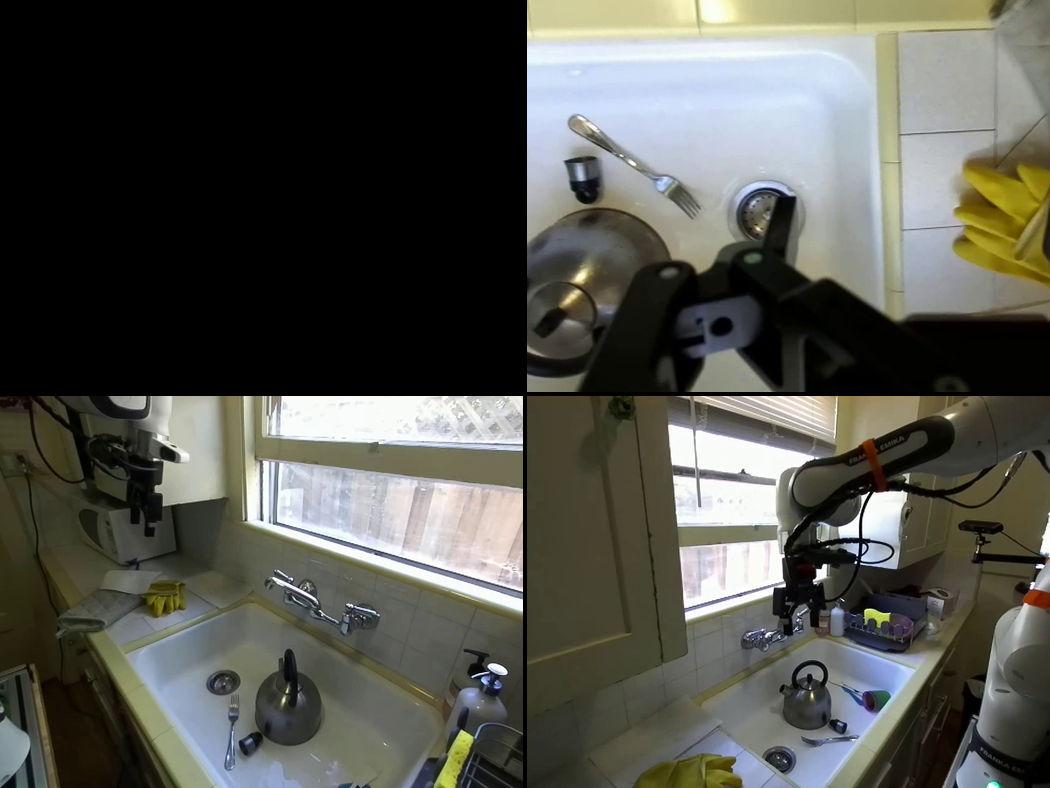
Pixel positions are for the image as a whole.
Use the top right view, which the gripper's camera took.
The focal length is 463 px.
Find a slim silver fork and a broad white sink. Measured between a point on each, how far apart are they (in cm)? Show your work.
Slim silver fork: pixel (629, 158), depth ≈ 63.6 cm
Broad white sink: pixel (678, 89), depth ≈ 61.7 cm
Offset across the image ≈ 11.7 cm
Depth offset = 63.6 - 61.7 = 1.9 cm
Distance = sqrt(offset across the image^2 + depth offset^2) = sqrt(11.7^2 + 1.9^2) = 11.9 cm
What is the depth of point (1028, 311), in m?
0.50
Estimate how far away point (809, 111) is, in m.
0.64
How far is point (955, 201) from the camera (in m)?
0.47
